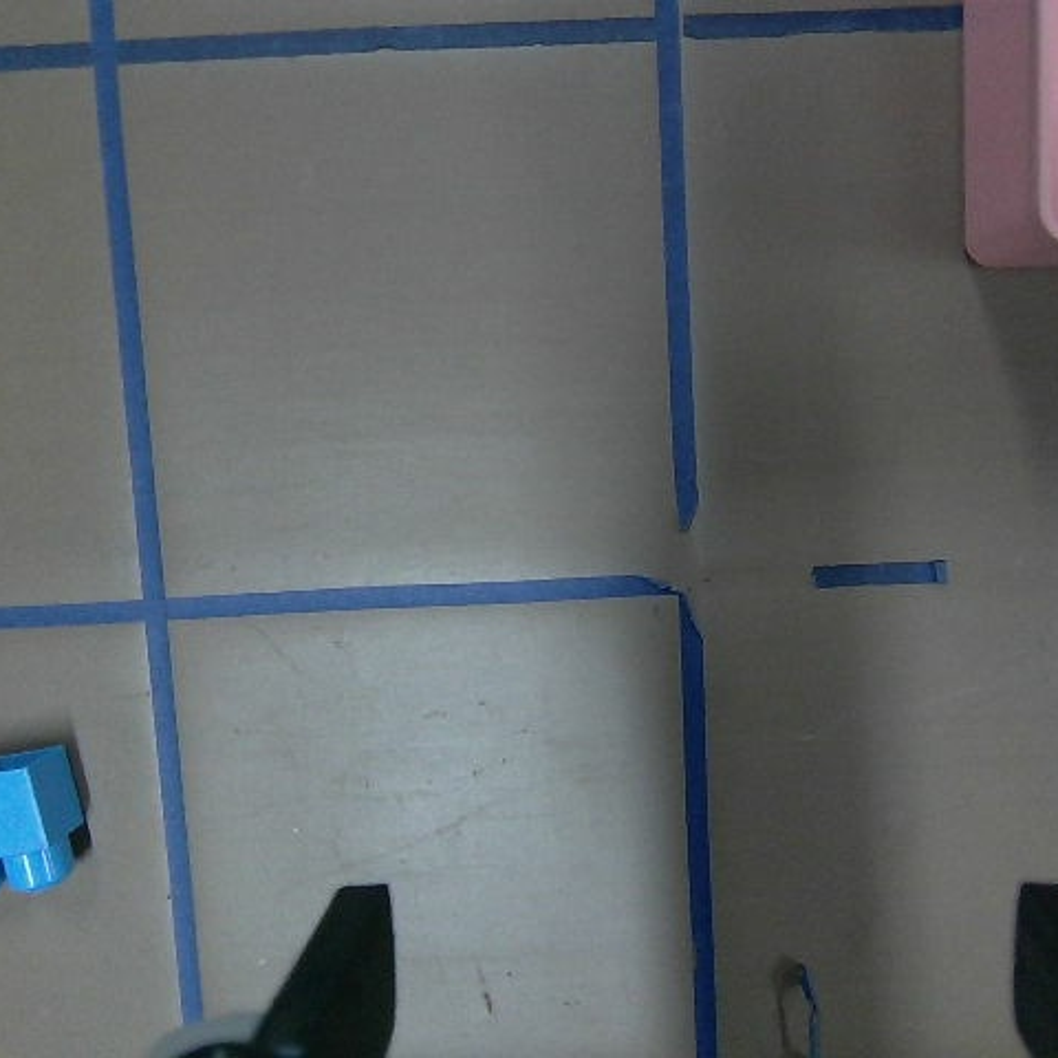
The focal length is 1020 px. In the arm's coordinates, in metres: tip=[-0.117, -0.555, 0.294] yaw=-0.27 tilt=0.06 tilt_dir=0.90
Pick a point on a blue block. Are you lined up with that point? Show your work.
Blue block: at (1, 816)
Where the gripper would land: (650, 619)
Error right in the picture ≈ -0.280 m
Error up in the picture ≈ -0.074 m
Picture right, in the arm's axes = (cos(yaw), sin(yaw)) = (cos(-0.27), sin(-0.27)) = (0.964, -0.267)
Picture up, in the arm's axes = (-sin(yaw), cos(yaw)) = (0.267, 0.964)
Move = error right * picture right + error up * picture up = -0.280 * (0.964, -0.267) + (-0.074) * (0.267, 0.964) = (-0.290, 0.003) m
Target = tip + move = (-0.117, -0.555) + (-0.290, 0.003) = (-0.407, -0.552) m
Distance to move = sqrt((-0.290)^2 + 0.003^2) = 0.290 m
Lined up (within 0.02 m)? 0.290 >= 0.02, so no
